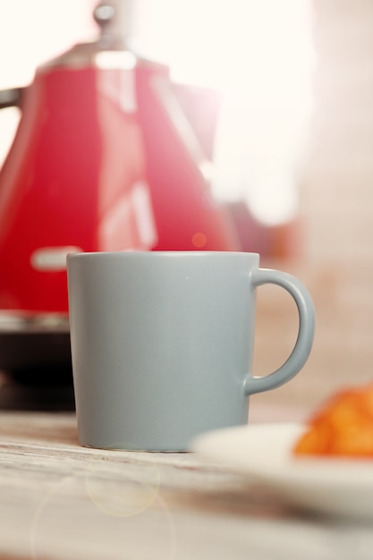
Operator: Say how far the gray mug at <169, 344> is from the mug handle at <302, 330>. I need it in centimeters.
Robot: I'd say 5.9 centimeters.
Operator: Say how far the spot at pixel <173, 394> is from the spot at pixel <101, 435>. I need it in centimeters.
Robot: I'd say 3.9 centimeters.
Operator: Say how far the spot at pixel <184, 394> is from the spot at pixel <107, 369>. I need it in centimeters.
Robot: I'd say 3.6 centimeters.
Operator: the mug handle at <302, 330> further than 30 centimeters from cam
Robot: yes
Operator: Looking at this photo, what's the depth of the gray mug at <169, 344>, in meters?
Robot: Approximately 0.570 meters.
